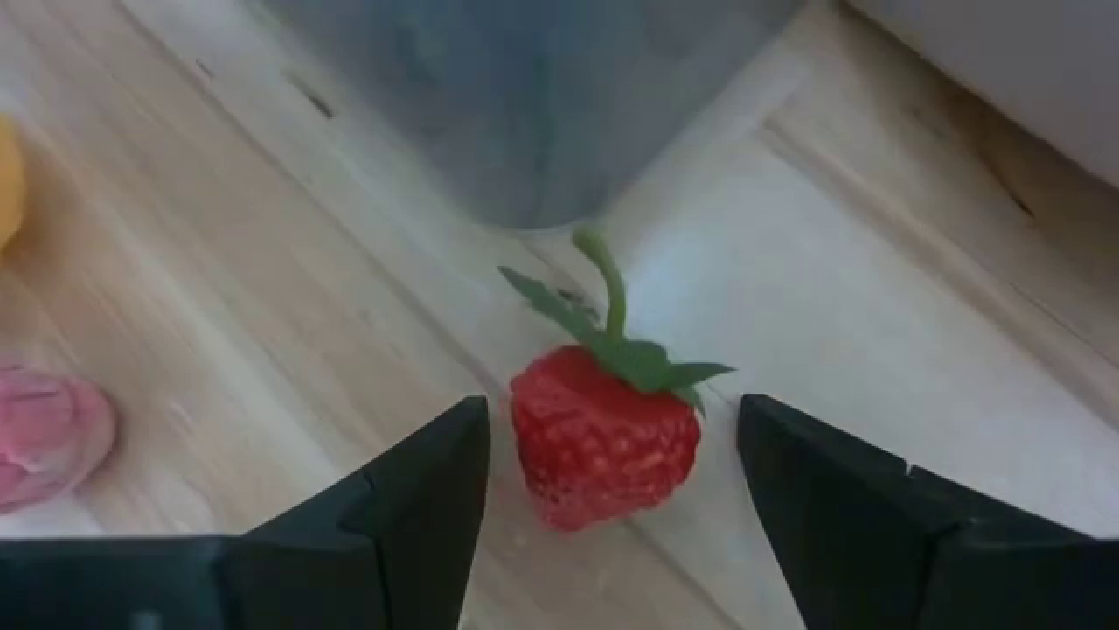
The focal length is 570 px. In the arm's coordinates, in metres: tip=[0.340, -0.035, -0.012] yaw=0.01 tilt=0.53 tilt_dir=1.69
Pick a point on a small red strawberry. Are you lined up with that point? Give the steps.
Small red strawberry: at (604, 396)
Spot straight below the gripper: (617, 415)
Error right in the image ~ -0.002 m
Error up in the image ~ 0.003 m
Image right, in the arm's axes = (cos(yaw), sin(yaw)) = (cos(0.01), sin(0.01)) = (1.000, 0.010)
Image up, in the arm's axes = (-sin(yaw), cos(yaw)) = (-0.010, 1.000)
Move = error right * image right + error up * image up = -0.002 * (1.000, 0.010) + 0.003 * (-0.010, 1.000) = (-0.002, 0.003) m
Target = tip + move = (0.340, -0.035) + (-0.002, 0.003) = (0.338, -0.032) m
Distance to move = sqrt((-0.002)**2 + 0.003**2) = 0.004 m
Lined up (within 0.02 m)? 0.004 < 0.02, so yes
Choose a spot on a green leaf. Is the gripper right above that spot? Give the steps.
Green leaf: at (549, 305)
Spot straight below the gripper: (617, 415)
Error right in the image ~ -0.013 m
Error up in the image ~ 0.022 m
Image right, in the arm's axes = (cos(yaw), sin(yaw)) = (cos(0.01), sin(0.01)) = (1.000, 0.010)
Image up, in the arm's axes = (-sin(yaw), cos(yaw)) = (-0.010, 1.000)
Move = error right * image right + error up * image up = -0.013 * (1.000, 0.010) + 0.022 * (-0.010, 1.000) = (-0.013, 0.022) m
Target = tip + move = (0.340, -0.035) + (-0.013, 0.022) = (0.327, -0.013) m
Distance to move = sqrt((-0.013)**2 + 0.022**2) = 0.026 m
Lined up (within 0.02 m)? 0.026 >= 0.02, so no
